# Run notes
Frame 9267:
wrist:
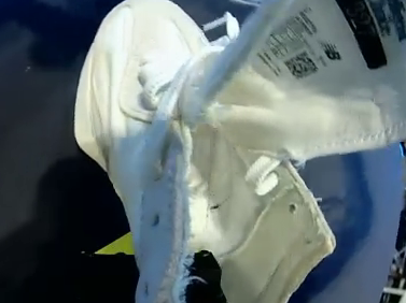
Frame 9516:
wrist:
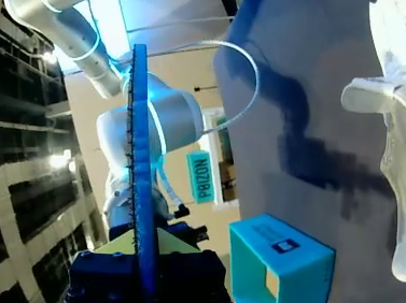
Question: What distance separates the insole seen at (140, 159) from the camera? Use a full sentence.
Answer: The picture puts the insole seen at (140, 159) at a depth of 83mm.

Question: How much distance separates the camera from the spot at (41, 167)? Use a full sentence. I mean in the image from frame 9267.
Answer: The z-distance from the camera to the spot at (41, 167) is 164mm.

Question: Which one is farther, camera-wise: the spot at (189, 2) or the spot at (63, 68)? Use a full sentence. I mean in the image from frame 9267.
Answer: As for the spot at (189, 2) and the spot at (63, 68), the farther away is the spot at (189, 2).

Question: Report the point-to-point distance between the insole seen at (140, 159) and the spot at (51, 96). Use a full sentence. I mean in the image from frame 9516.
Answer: A straight line from the insole seen at (140, 159) to the spot at (51, 96) would be 7083mm long.

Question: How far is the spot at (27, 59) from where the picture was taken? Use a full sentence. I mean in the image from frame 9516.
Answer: Seen from the camera, the spot at (27, 59) lies at a depth of 4339mm.

